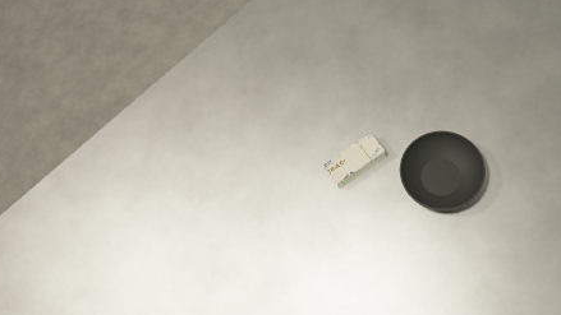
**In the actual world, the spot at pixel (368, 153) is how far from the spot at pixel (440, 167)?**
about 8cm

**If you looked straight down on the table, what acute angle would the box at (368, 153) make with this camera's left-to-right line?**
about 32 deg

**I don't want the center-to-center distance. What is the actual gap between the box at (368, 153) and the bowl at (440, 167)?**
about 2cm

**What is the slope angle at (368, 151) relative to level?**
about 1 deg

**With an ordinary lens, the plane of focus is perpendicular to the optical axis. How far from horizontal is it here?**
about 24 deg

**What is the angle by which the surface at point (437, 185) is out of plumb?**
about 90 deg

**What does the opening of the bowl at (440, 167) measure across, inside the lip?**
about 9cm

